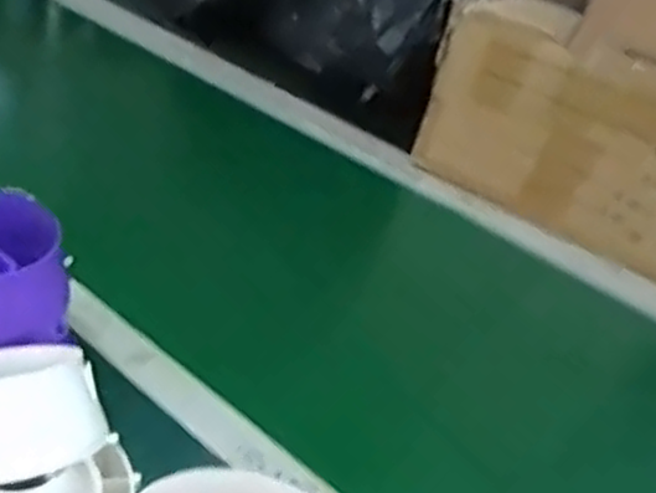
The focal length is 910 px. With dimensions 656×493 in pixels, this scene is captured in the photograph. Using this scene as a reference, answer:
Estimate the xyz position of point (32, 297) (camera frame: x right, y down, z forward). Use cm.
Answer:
(-18.6, 3.1, 54.8)

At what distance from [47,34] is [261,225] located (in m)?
0.623

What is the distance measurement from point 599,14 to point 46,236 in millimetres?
618

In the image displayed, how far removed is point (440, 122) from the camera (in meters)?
0.950

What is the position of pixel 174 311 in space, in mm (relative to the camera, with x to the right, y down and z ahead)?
(-175, 72, 1003)

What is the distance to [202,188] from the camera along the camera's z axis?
1.018 meters

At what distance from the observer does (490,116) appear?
93.1 cm

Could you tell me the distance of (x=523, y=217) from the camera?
0.953 m

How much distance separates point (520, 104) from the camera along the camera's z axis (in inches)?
36.02

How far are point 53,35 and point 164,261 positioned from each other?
582 mm

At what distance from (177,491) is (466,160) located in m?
0.596

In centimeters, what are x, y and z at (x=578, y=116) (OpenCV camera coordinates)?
(21.1, -11.2, 89.4)

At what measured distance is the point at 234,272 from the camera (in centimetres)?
100.4

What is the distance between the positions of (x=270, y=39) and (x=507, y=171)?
335mm

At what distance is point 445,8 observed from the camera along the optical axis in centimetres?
91.8

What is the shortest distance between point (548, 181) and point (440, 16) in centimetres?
18.4

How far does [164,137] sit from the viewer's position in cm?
101.7

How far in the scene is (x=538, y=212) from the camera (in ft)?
3.085
